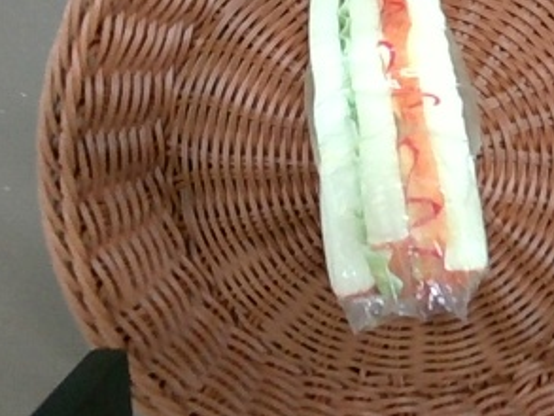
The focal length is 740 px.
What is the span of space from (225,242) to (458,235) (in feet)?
0.49

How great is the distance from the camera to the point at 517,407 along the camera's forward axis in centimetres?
31.8

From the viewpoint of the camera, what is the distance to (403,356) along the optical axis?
0.33 meters

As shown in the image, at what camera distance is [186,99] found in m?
0.33

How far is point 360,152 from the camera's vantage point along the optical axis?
22.9 cm

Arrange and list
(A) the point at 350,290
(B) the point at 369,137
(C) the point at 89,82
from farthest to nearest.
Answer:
(C) the point at 89,82, (B) the point at 369,137, (A) the point at 350,290

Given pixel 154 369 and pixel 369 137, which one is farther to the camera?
pixel 154 369

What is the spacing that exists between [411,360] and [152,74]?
169 mm

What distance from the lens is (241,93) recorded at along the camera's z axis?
1.065 feet

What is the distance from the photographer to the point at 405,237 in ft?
0.69

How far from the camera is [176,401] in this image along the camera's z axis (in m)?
0.32

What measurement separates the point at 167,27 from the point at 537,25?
15.6 centimetres

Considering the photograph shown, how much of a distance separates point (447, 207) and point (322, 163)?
0.04 metres

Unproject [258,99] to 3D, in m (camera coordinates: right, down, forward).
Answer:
(-0.008, -0.048, 0.325)

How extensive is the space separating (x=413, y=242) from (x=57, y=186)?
0.513ft

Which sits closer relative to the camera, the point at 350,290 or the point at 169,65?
the point at 350,290

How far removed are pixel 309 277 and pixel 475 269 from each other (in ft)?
0.43

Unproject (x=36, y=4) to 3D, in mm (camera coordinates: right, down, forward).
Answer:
(-106, -92, 342)

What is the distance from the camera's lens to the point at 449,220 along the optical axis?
0.21m

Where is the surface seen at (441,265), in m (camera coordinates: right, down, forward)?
(0.047, 0.017, 0.209)

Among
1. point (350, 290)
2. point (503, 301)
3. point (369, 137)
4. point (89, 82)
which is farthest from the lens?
point (503, 301)

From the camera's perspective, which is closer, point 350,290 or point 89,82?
point 350,290

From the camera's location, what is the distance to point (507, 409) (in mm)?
319
